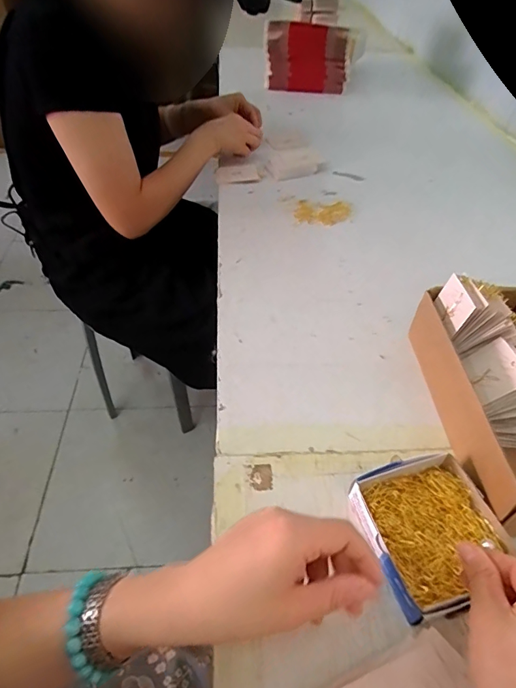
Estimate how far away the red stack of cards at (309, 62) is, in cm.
115.6
